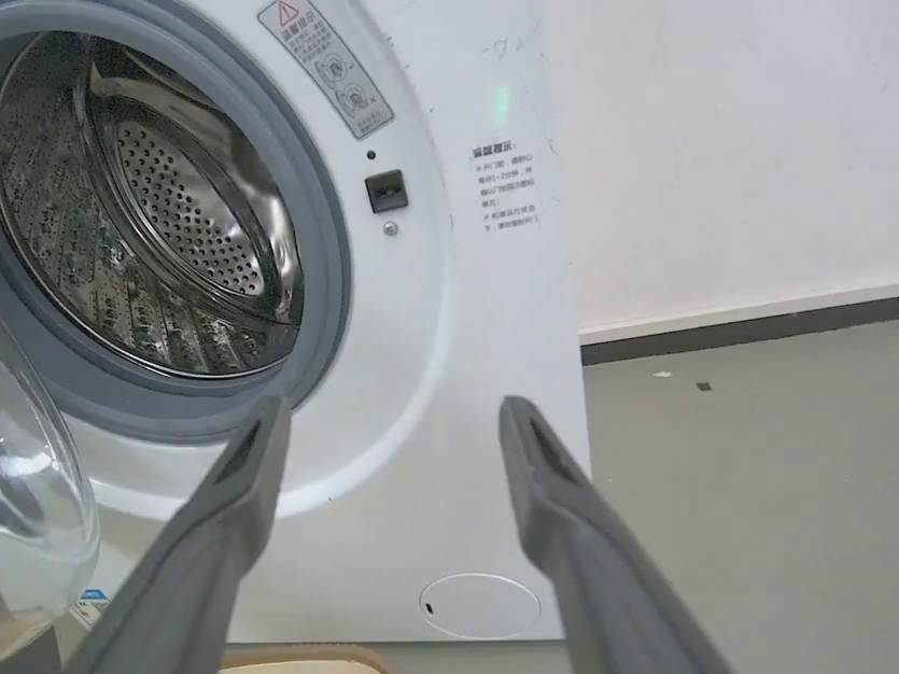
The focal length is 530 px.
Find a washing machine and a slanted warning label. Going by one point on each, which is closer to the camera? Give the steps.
Washing machine: at (232, 184), depth ≈ 70.9 cm
Slanted warning label: at (504, 170), depth ≈ 27.8 cm
Depths: 27.8 < 70.9
Closer to the camera: slanted warning label
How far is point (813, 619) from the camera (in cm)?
49.2
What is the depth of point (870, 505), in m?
0.57
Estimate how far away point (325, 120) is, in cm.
29.5
